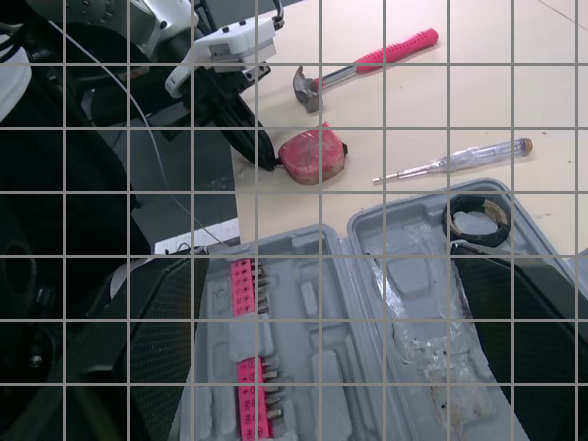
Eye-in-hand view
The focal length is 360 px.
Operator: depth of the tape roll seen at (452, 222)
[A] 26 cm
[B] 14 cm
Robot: [A] 26 cm
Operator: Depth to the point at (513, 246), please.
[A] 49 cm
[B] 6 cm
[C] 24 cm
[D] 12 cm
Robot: [C] 24 cm
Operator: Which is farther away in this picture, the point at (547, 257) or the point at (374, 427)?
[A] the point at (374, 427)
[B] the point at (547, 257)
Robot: [B] the point at (547, 257)
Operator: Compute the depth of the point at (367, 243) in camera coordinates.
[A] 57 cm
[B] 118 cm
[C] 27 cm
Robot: [C] 27 cm
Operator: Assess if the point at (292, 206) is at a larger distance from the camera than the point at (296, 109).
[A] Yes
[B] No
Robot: [B] No
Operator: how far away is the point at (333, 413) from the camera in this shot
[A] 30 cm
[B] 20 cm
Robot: [B] 20 cm
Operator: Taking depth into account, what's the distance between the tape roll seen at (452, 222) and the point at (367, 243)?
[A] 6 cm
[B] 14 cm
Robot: [A] 6 cm
